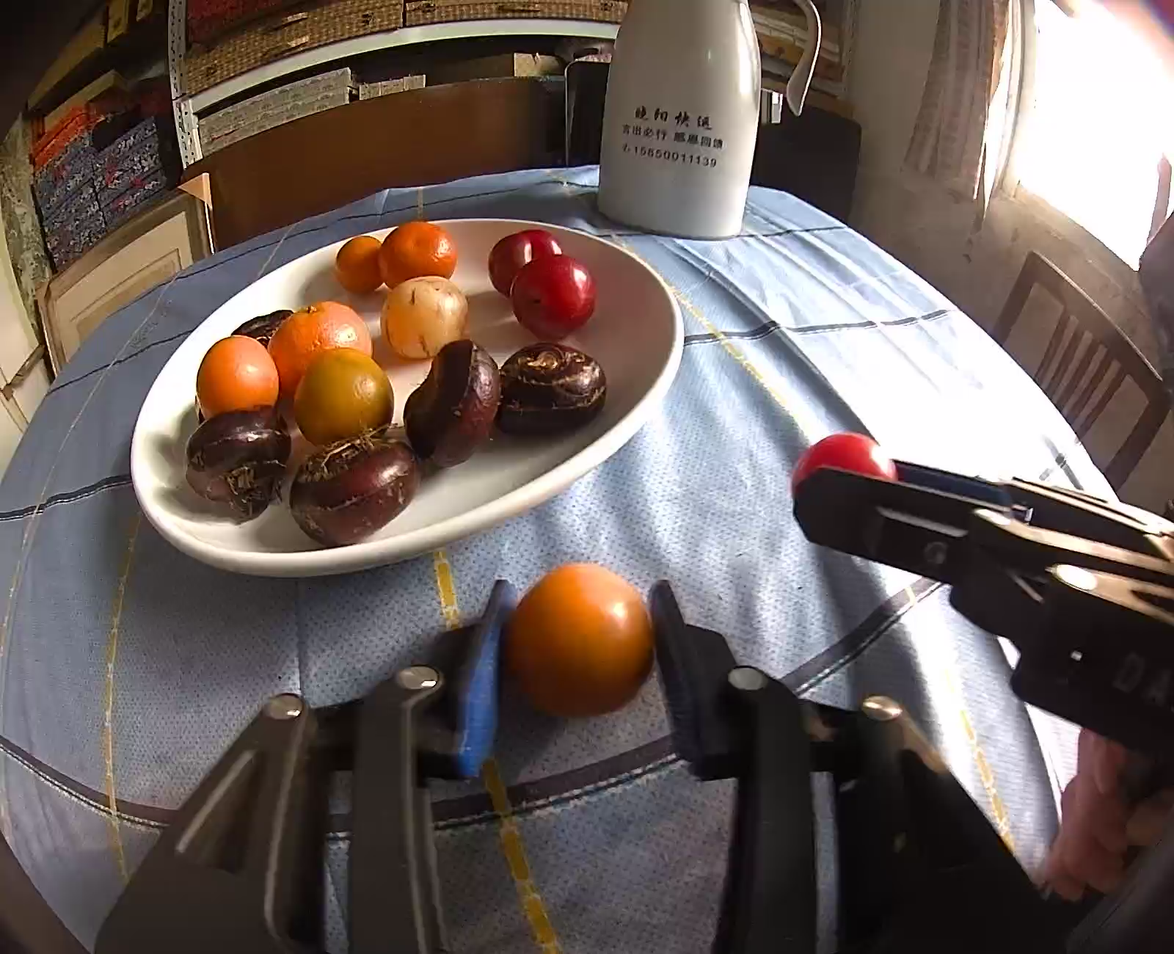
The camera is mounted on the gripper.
[request] How far is the white oval plate from where the picture was taken? I need it in inches. Tell me briefly.
[reply] Looks like 5.0 inches.
[request] Could you figure out which of the tall white thermos jug and the orange fruit is farther away? Tell me briefly.
[reply] The tall white thermos jug, by depth.
[request] Looking at this photo, what's the depth of the plum? I need it in inches. Tell me briefly.
[reply] Around 4.0 inches.
[request] Tell me if the orange fruit would slide into a 0.7 inches opening without touching the sides. (yes/no)
[reply] no
